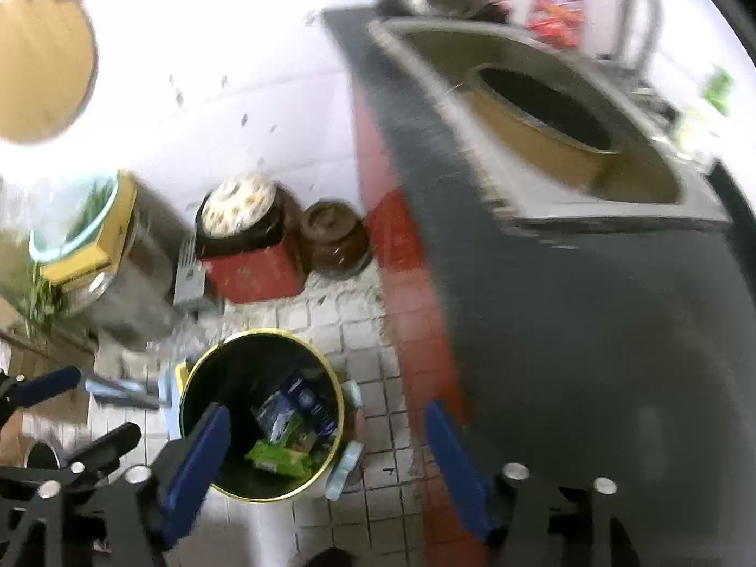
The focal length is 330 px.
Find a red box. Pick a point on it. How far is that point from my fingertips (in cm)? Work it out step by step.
Where the fingertips would meet: at (332, 415), depth ~ 12.9 cm
Red box: at (265, 274), depth ~ 93.6 cm
Forward = object depth - fingertip depth = 93.6 - 12.9 = 80.7 cm
Right of the fingertips ~ -18.5 cm
Down from the fingertips ~ -17.5 cm
Straight-line distance = sqrt(forward**2 + right**2 + down**2) = sqrt(80.7**2 + (-18.5)**2 + (-17.5)**2) = 84.6 cm
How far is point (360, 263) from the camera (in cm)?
100.7
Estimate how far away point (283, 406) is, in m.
0.627
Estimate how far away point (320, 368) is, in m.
0.541
